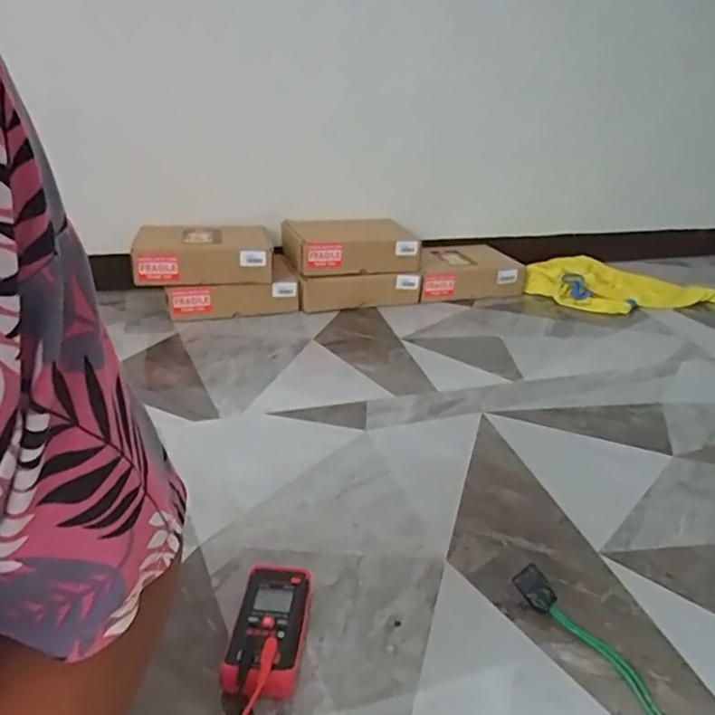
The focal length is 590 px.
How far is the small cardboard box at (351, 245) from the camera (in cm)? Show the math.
Edge pixels: (282, 247), (421, 245)
Actual size ≈ 30.2 cm
Size in the image = √((421 - 282)² + (247 - 245)²) = 139 px
Distance = focal length · actual size / size in the image = 590 · 30.2 / 139 = 128.2 cm
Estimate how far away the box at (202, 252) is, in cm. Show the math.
Edge pixels: (130, 256), (271, 256)
Actual size ≈ 28.5 cm
Size in the image = 271 - 130 = 141 px
Distance = focal length · actual size / size in the image = 590 · 28.5 / 141 = 119.3 cm
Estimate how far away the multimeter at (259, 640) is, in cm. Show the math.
Edge pixels: (279, 566), (249, 714)
Actual size ≈ 13.3 cm
Size in the image = √((279 - 249)² + (714 - 566)²) = 151 px
Distance = focal length · actual size / size in the image = 590 · 13.3 / 151 = 52.0 cm
